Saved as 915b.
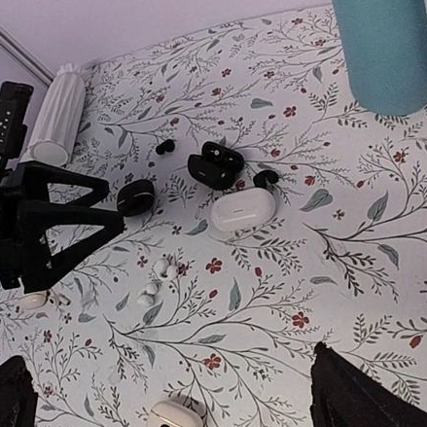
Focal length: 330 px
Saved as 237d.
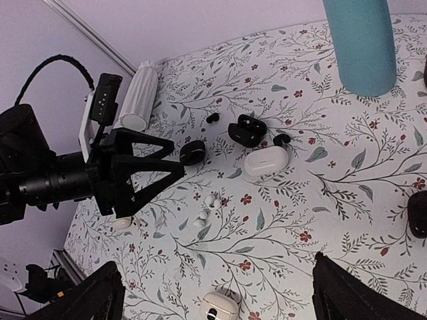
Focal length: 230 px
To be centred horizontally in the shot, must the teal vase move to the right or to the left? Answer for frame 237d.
left
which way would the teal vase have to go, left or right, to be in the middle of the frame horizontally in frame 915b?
left
